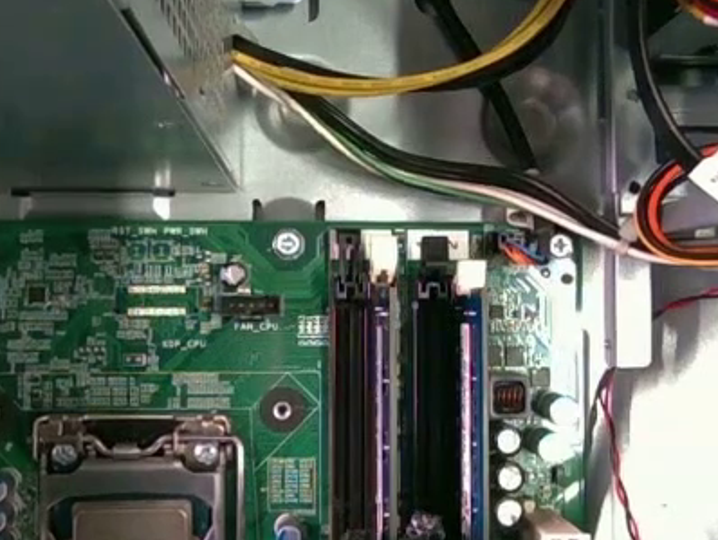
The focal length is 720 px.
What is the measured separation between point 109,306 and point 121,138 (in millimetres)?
68

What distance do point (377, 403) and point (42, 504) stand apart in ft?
0.292

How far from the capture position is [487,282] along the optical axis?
193 mm

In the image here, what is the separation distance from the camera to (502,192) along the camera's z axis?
0.188 m

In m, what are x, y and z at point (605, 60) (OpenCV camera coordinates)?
(0.071, -0.060, 0.207)

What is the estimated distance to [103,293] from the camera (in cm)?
18.5

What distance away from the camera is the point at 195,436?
0.599 ft

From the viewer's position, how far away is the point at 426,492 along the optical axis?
169mm

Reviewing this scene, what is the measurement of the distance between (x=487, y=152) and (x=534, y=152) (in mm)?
14

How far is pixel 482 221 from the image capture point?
0.197 meters

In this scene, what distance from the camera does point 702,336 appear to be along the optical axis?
0.212 meters

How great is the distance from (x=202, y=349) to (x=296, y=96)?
0.069 m

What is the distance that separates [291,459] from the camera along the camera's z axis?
18.7cm

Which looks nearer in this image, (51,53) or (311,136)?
(51,53)

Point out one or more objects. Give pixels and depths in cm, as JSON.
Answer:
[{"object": "green motherboard", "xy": [42, 311], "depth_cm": 18.4}]

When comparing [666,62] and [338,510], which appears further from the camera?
[666,62]

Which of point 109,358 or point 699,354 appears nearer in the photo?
point 109,358

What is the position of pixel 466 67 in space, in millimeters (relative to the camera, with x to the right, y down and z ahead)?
(23, -43, 155)
